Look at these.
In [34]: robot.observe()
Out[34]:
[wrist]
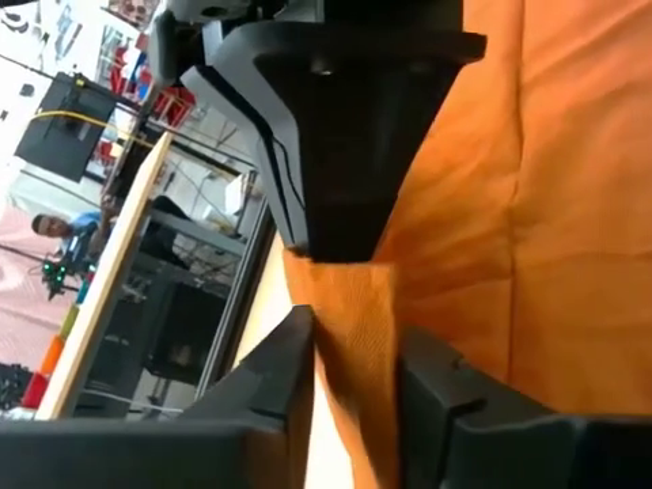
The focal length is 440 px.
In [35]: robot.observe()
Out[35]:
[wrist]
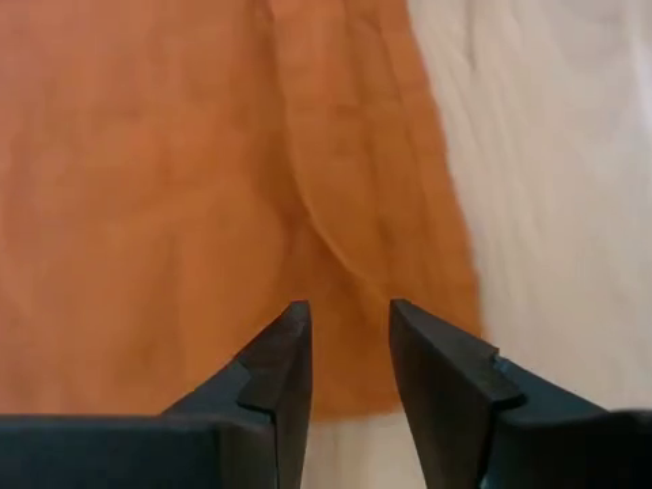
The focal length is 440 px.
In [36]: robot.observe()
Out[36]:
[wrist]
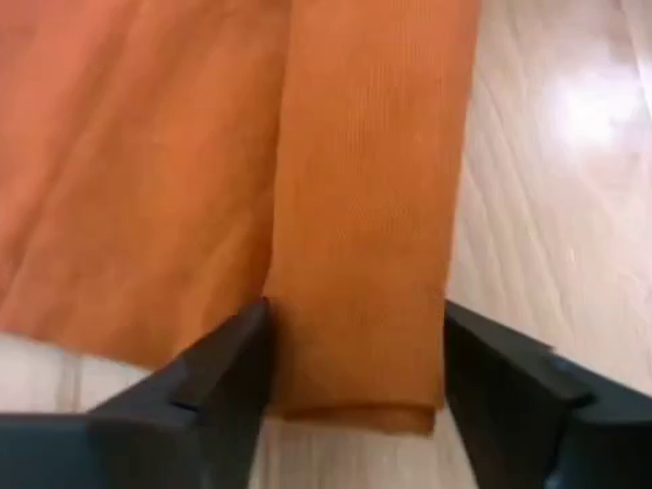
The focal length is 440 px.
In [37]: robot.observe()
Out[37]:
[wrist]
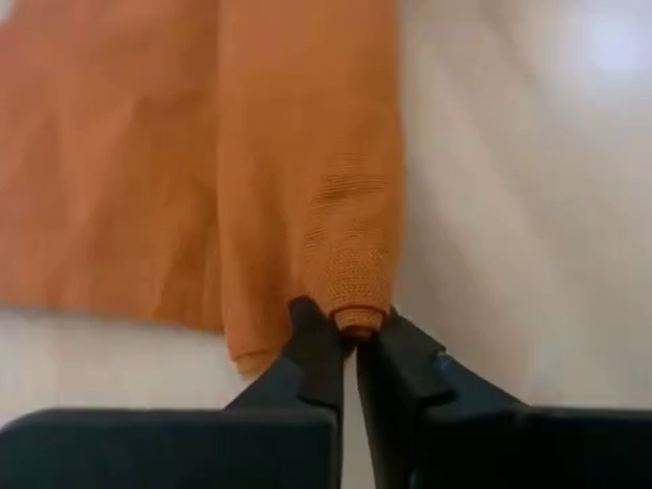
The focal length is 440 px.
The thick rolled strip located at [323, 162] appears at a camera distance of 116 millimetres.
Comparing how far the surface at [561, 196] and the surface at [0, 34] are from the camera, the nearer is the surface at [561, 196].
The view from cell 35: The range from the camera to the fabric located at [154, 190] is 173 millimetres.
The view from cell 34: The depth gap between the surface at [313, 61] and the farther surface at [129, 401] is 1913 millimetres.
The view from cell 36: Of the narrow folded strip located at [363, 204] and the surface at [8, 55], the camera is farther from the surface at [8, 55].
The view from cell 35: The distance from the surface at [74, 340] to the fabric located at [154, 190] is 64 millimetres.
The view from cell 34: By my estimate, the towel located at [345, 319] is 97 millimetres from the camera.
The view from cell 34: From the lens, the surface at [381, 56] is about 98 millimetres away.
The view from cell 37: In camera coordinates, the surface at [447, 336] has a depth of 118 millimetres.
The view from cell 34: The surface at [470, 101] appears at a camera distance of 260 millimetres.
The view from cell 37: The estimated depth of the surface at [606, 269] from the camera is 122 millimetres.
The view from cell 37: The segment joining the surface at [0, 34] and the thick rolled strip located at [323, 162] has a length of 138 millimetres.
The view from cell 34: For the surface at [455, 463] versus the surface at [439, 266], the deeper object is the surface at [439, 266].
